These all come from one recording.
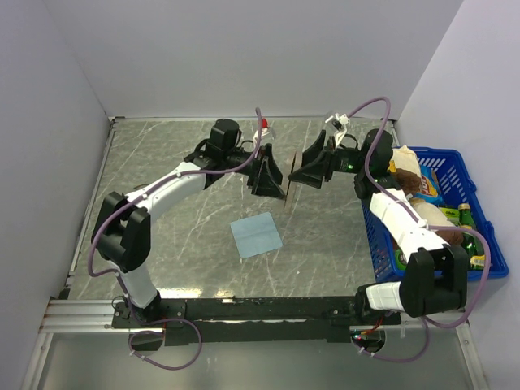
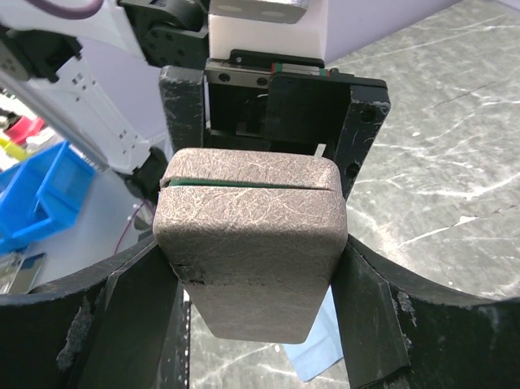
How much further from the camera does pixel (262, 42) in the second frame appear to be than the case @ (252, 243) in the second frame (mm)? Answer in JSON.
{"estimate_mm": 52}
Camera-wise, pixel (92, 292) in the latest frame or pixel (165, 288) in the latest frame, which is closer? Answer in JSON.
{"estimate": "pixel (92, 292) in the latest frame"}
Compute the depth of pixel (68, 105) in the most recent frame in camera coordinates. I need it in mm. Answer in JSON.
{"estimate_mm": 432}
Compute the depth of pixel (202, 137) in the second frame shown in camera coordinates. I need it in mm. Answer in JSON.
{"estimate_mm": 171}
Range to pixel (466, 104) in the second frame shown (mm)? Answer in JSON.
{"estimate_mm": 523}
